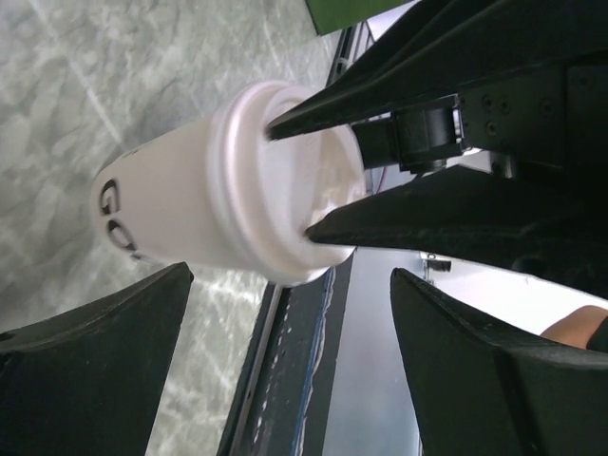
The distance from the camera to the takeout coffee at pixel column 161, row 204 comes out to 15.4 centimetres.
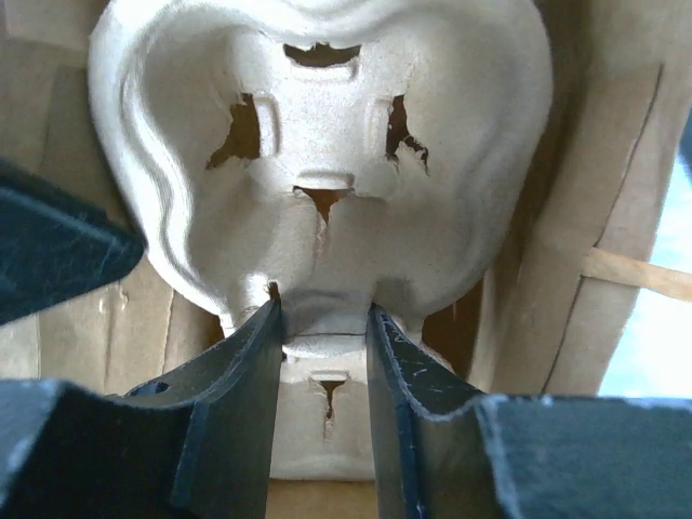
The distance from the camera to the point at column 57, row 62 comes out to 9.6 centimetres.
